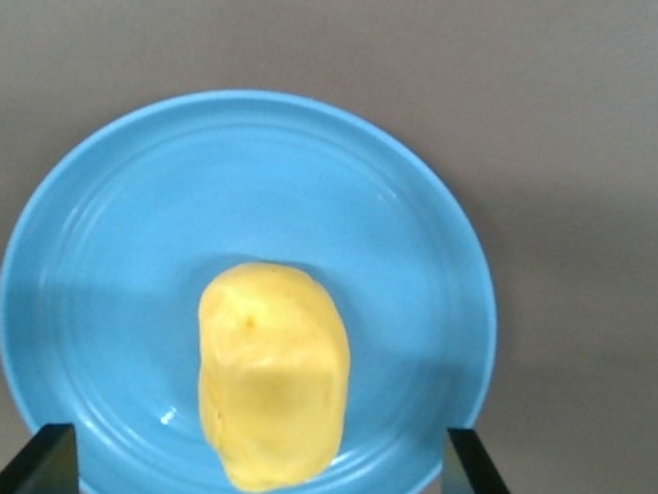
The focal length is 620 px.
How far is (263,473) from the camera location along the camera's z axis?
0.24m

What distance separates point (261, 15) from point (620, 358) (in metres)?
0.21

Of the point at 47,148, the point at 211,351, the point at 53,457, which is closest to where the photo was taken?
the point at 53,457

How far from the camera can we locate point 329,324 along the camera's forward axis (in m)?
0.24

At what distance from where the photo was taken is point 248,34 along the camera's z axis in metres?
0.24

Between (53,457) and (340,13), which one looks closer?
(53,457)

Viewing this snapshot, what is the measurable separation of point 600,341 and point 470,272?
75 mm

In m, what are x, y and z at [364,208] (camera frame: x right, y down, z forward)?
(0.014, -0.016, 0.251)

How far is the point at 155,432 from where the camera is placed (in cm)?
27.7

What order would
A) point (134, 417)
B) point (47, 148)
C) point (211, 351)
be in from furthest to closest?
point (134, 417) → point (47, 148) → point (211, 351)

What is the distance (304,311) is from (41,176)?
0.412ft

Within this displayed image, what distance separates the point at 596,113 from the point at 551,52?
31mm

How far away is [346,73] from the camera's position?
9.65 inches

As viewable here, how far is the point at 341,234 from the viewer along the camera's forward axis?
25.5cm

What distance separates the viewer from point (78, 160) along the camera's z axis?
0.753ft

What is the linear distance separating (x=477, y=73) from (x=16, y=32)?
184 mm

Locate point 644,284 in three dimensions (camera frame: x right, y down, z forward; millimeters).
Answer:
(135, 16, 271)

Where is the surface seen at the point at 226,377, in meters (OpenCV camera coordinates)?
(-0.038, 0.047, 0.229)

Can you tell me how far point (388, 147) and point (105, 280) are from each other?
0.425 feet

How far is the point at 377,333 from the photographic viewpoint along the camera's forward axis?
26.6 centimetres

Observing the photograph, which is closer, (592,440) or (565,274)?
(565,274)

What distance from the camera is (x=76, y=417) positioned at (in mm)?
270
